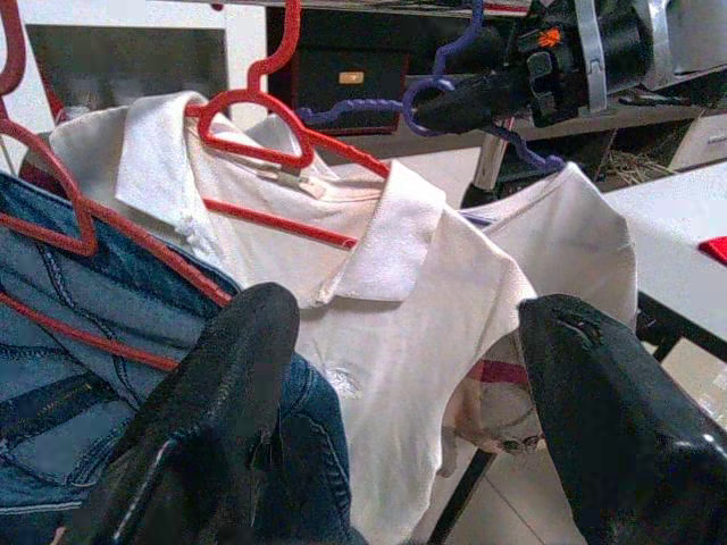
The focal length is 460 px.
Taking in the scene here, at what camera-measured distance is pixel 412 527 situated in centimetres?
42.4

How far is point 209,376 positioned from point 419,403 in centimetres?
31.7

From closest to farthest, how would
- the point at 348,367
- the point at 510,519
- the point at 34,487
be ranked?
the point at 34,487, the point at 348,367, the point at 510,519

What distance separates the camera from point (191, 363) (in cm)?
7.0

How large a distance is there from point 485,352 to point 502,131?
16.1 centimetres

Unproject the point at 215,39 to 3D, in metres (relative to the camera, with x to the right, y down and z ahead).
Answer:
(-0.242, -0.366, 0.725)

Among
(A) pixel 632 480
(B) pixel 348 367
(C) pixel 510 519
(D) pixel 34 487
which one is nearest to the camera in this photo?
(A) pixel 632 480

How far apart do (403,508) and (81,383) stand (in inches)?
11.14

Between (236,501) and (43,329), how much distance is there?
0.30m

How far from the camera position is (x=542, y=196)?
385 millimetres

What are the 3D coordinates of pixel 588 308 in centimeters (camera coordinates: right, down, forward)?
(4.2, 0.7, 8.8)

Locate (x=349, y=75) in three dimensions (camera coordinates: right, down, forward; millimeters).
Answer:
(-38, -382, 898)

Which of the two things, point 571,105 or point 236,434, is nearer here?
point 236,434

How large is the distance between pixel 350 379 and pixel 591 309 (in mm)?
292

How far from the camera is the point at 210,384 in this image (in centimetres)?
6.6

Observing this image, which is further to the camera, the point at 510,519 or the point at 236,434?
the point at 510,519

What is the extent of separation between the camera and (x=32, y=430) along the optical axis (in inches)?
11.57

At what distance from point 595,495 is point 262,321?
0.06 m

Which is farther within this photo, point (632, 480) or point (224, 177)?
point (224, 177)

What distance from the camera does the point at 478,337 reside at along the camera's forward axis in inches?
12.76

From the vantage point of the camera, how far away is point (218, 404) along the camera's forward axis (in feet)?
0.20

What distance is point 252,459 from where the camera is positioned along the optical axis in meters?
0.07

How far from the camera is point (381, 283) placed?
0.968 ft
